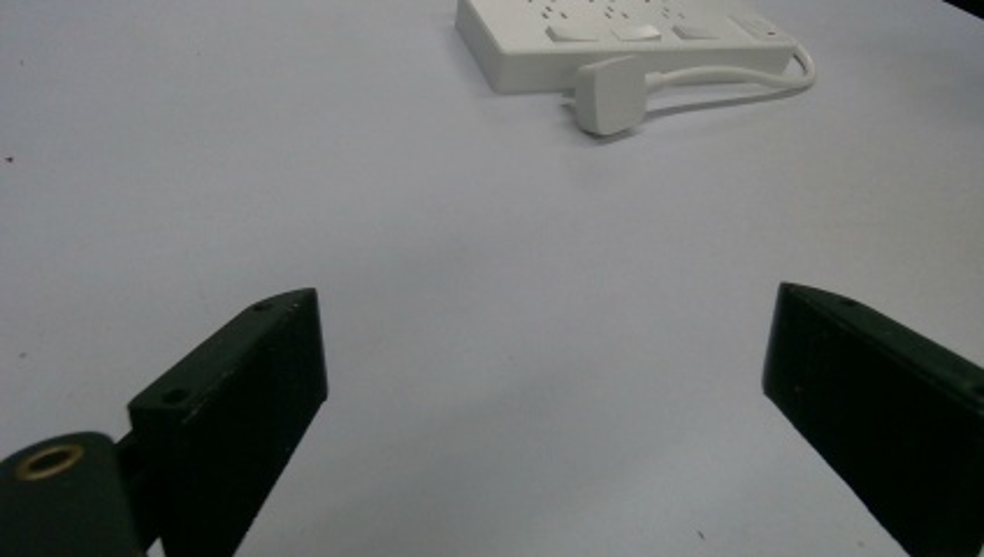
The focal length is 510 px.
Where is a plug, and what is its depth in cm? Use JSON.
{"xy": [609, 80], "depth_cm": 25.3}
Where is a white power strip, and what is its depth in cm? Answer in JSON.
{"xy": [537, 40], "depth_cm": 28.2}
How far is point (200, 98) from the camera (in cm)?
24.6
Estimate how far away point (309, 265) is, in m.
0.190
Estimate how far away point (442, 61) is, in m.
0.301
